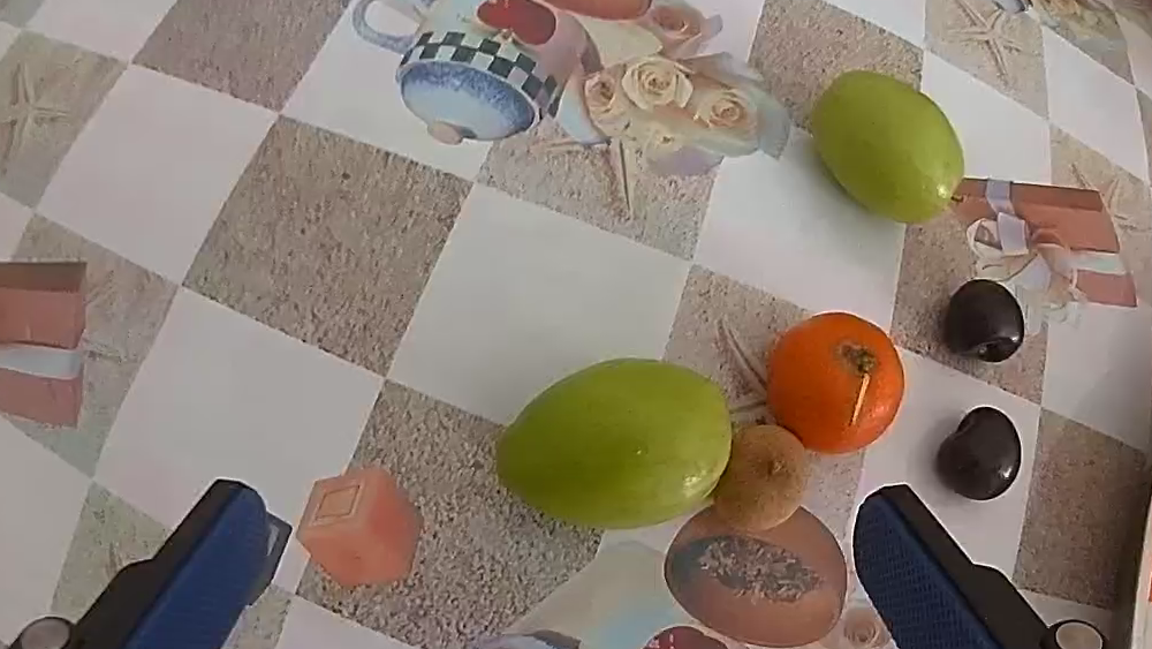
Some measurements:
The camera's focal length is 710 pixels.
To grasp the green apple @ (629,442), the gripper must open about 5 cm.
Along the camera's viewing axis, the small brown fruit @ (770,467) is 16 cm out.
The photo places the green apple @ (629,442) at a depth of 15 cm.
